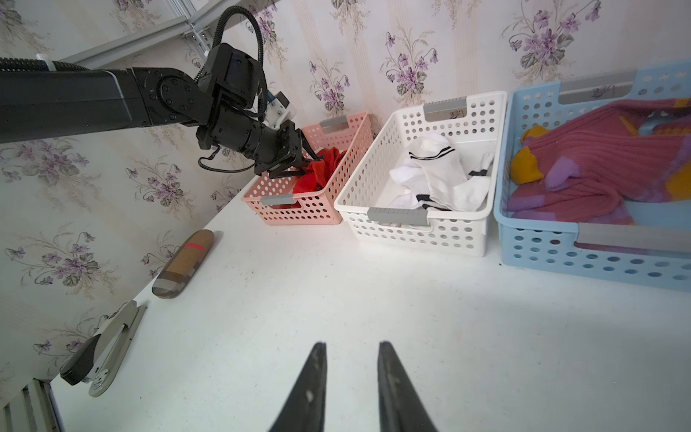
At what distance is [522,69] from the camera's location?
44.3cm

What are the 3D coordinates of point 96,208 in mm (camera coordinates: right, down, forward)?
(-554, -15, 554)

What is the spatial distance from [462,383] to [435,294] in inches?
3.61

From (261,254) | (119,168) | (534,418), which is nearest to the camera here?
(534,418)

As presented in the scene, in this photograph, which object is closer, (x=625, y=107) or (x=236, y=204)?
(x=625, y=107)

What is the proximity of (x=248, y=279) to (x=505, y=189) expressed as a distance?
1.410 ft

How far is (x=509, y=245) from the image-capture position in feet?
0.887

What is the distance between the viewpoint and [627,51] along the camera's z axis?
1.221ft

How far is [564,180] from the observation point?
0.872 ft

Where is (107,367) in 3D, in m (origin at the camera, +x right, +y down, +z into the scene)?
(-0.394, 0.234, 0.413)

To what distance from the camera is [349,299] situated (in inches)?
13.70

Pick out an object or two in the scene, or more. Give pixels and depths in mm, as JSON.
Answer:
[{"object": "brown plaid case", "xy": [183, 263], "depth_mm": 521}, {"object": "stapler", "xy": [104, 347], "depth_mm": 420}]

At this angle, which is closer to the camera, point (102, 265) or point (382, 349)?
point (382, 349)

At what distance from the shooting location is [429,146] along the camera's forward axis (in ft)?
1.468

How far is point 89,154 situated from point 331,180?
548 mm

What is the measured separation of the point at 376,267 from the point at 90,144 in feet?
2.166

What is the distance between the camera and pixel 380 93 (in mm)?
587

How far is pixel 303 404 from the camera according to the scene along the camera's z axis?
6.5cm
